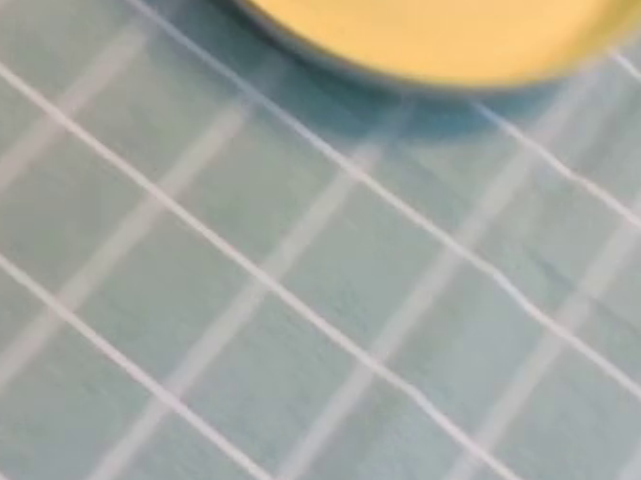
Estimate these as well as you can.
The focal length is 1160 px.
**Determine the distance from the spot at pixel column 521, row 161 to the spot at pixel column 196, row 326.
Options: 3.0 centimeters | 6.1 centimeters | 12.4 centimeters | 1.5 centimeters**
12.4 centimeters

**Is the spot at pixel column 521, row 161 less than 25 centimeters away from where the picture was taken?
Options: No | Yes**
No

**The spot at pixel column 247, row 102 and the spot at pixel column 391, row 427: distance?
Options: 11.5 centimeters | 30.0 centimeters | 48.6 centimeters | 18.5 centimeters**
11.5 centimeters

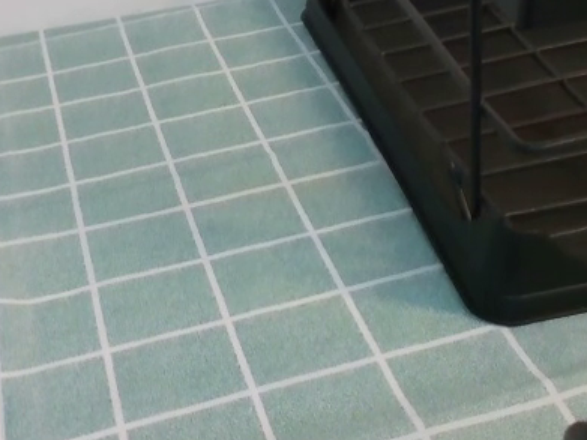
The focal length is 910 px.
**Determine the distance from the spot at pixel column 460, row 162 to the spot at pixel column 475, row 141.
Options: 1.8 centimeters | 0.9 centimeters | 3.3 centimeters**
3.3 centimeters

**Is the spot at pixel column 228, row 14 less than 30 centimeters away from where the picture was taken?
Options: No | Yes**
No

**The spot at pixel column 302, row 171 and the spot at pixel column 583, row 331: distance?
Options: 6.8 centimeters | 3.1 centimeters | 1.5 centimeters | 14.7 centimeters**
14.7 centimeters

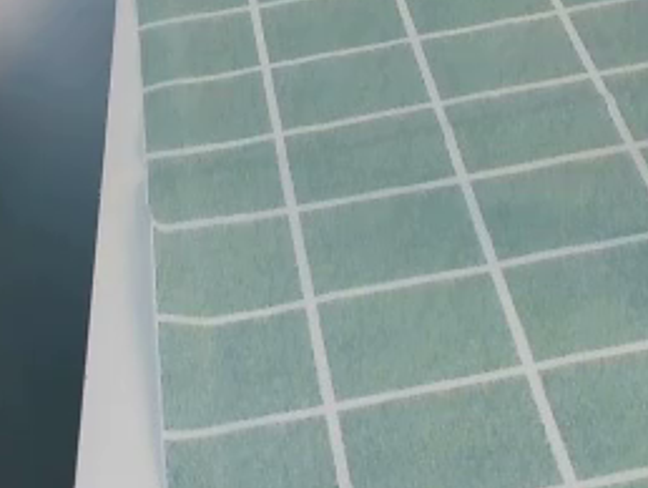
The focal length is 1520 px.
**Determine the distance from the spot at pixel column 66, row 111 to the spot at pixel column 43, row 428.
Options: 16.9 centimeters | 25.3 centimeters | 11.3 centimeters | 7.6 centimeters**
16.9 centimeters

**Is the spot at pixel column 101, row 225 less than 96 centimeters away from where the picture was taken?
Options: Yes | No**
Yes

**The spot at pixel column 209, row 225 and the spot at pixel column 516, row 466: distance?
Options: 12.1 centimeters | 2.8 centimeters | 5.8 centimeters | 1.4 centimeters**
12.1 centimeters

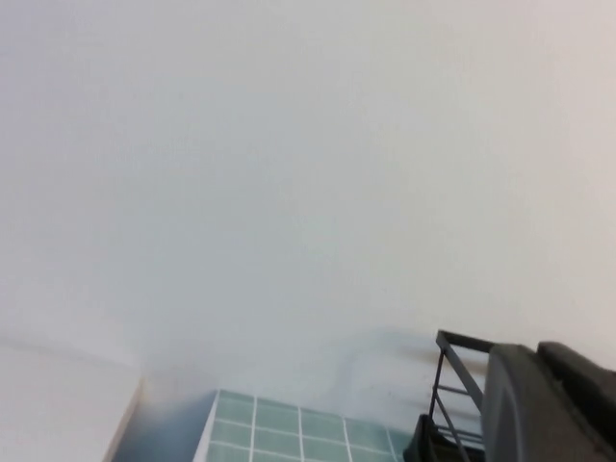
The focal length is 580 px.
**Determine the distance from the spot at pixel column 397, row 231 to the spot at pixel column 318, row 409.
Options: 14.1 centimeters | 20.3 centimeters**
20.3 centimeters

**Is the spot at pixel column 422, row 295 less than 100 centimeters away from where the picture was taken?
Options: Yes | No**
Yes

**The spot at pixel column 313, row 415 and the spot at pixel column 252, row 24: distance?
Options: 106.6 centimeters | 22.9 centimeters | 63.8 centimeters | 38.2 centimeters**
38.2 centimeters

